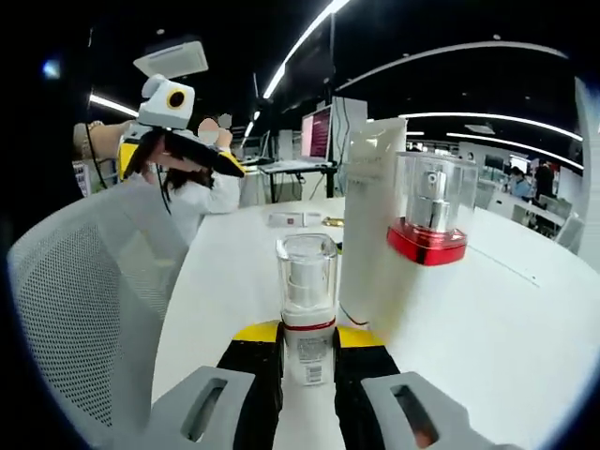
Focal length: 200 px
- Looking at this photo, what's the depth of point <376, 322>? (in meters) Round it. Return JSON.
- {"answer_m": 0.11}
- Is it the case that point <191, 321> lies farther from the camera than point <416, 202>? Return JSON.
- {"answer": true}
- More than 0.6 meters between the camera and point <233, 247>? Return JSON.
- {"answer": false}
